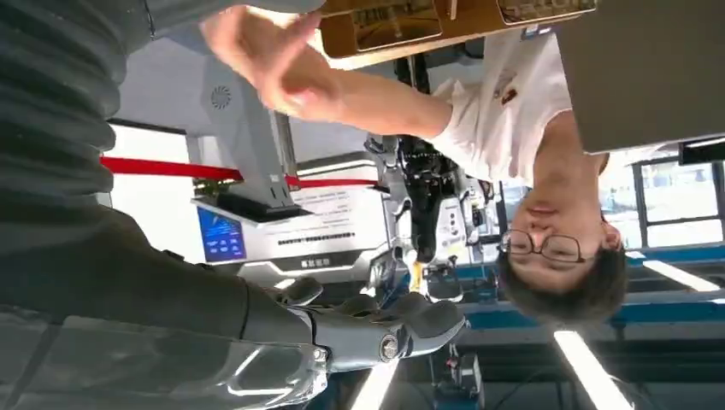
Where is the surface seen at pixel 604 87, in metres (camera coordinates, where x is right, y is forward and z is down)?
(0.221, 0.337, -0.111)

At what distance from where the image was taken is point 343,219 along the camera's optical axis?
8610mm

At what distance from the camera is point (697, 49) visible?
31.1 cm

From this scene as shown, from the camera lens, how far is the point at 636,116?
32.2cm

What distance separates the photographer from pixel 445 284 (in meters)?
2.40

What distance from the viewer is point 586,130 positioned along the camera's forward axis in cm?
33.8

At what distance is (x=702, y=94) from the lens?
1.003ft

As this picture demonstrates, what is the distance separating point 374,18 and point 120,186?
356.7cm

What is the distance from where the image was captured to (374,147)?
2.15 meters

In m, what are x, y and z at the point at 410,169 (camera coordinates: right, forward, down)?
(0.284, 2.217, -0.228)

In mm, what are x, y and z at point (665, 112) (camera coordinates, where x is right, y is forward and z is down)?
(259, 314, -82)

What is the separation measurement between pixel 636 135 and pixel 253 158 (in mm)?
1348

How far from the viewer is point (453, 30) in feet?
0.88

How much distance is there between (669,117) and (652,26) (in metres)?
0.09

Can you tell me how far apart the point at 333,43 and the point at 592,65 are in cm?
24.5

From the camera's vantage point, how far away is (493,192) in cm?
468.3
